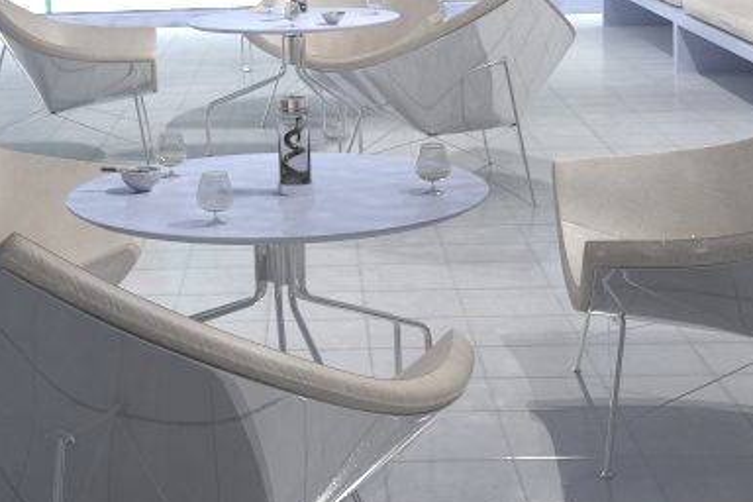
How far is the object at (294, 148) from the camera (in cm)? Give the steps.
Opposite edges: (292, 93), (296, 185)
Actual size ≈ 18.0 cm
Size in the image = √((296 - 292)² + (185 - 93)²) = 92 px
Focal length ≈ 1740 px
Depth = focal length × actual size / size in the image = 1740 × 18.0 / 92 = 340.4 cm
